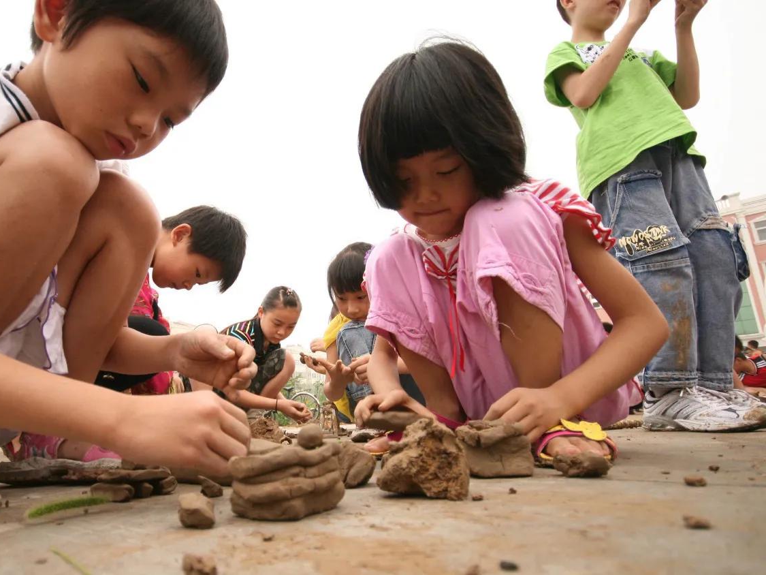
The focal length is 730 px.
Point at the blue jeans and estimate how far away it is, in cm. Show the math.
Position in the image: (679, 263)
Edge pixels: (647, 149), (713, 388)
Apparent size = sqrt((713 - 647)^2 + (388 - 149)^2) = 248 px
Physical size: about 50.2 cm
Distance from the camera = focal length * physical size / apparent size = 730 * 50.2 / 248 = 147.8 cm
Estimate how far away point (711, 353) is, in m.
1.47
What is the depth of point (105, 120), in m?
0.98
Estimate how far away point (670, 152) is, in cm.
150.3
